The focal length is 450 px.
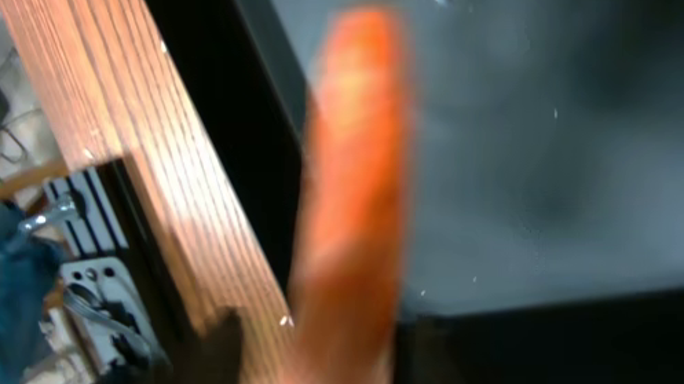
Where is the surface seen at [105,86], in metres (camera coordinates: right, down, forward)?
(-0.139, -0.062, 0.255)

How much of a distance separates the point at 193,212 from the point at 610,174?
20.4 cm

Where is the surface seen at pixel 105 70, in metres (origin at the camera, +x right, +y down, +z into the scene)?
(-0.137, -0.070, 0.251)

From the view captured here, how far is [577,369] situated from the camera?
169 millimetres

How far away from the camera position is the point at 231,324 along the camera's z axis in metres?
0.09

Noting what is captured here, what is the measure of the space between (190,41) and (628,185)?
0.570ft

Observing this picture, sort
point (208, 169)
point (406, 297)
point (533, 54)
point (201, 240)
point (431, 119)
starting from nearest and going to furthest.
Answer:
point (533, 54), point (431, 119), point (406, 297), point (208, 169), point (201, 240)

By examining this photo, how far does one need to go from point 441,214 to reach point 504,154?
0.03 meters

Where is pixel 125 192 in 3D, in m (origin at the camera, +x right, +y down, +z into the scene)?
(-0.134, 0.000, 0.273)

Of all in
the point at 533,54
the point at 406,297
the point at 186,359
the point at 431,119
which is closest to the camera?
the point at 186,359

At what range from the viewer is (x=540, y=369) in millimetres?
177

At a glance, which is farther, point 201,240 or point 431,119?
point 201,240

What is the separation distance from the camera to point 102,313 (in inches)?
10.97

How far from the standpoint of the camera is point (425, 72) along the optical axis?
16.5 centimetres

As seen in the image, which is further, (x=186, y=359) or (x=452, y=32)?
(x=452, y=32)

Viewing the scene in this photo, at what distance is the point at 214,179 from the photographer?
0.779ft

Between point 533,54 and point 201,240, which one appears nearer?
point 533,54

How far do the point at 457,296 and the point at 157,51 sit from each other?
0.19m

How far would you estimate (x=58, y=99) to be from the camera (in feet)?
0.91

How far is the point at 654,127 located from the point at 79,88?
11.45 inches

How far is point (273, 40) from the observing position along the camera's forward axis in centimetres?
18.9

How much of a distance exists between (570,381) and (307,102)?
150 mm

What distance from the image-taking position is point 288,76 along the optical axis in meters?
0.19
